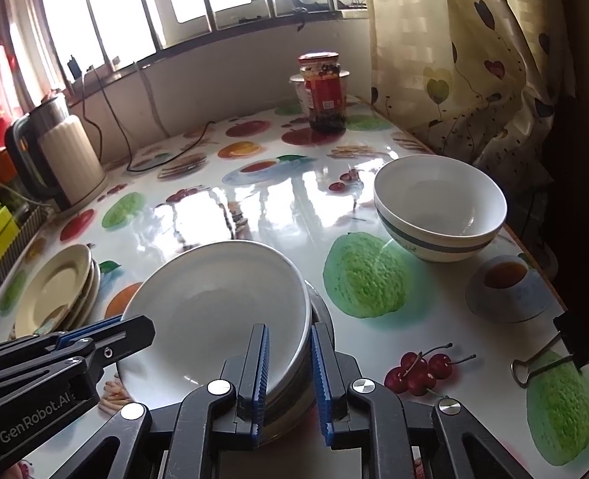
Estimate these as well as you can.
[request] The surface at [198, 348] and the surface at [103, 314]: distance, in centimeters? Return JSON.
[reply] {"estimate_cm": 16.7}
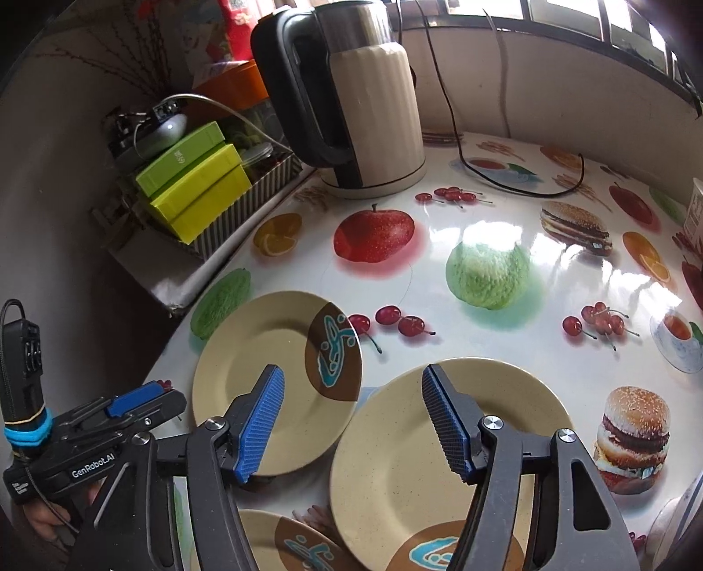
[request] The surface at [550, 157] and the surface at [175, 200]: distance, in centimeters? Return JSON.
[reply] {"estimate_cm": 55.8}
